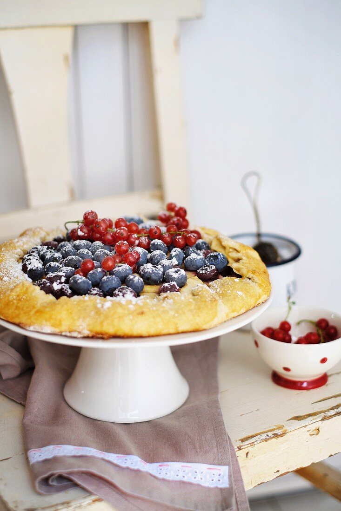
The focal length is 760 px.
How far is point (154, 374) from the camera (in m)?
0.612
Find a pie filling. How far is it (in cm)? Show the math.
Position in the image: (124, 258)
Endpoints: (21, 264), (224, 255)
Size in pixels = √((224 - 21)² + (264 - 255)²) = 203 px
Physical size ≈ 16.0 cm
Depth = focal length × physical size / size in pixels = 760 × 16.0 / 203 = 59.9 cm
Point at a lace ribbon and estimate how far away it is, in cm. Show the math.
Position in the image: (138, 463)
Endpoints: (31, 449), (228, 477)
Size in pixels = √((228 - 31)² + (477 - 449)²) = 199 px
Physical size ≈ 14.4 cm
Depth = focal length × physical size / size in pixels = 760 × 14.4 / 199 = 55.0 cm
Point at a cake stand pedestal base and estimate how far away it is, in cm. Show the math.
Position in the image: (126, 383)
Endpoints: (65, 386), (187, 383)
Size in pixels = √((187 - 65)² + (386 - 383)²) = 122 px
Physical size ≈ 9.8 cm
Depth = focal length × physical size / size in pixels = 760 × 9.8 / 122 = 61.0 cm
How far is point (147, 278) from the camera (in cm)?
57.3
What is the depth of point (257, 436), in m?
0.589
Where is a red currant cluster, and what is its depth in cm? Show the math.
Position in the image: (131, 236)
Endpoints: (72, 239), (198, 231)
Size in pixels = √((198 - 72)² + (239 - 231)²) = 126 px
Physical size ≈ 10.3 cm
Depth = focal length × physical size / size in pixels = 760 × 10.3 / 126 = 62.1 cm
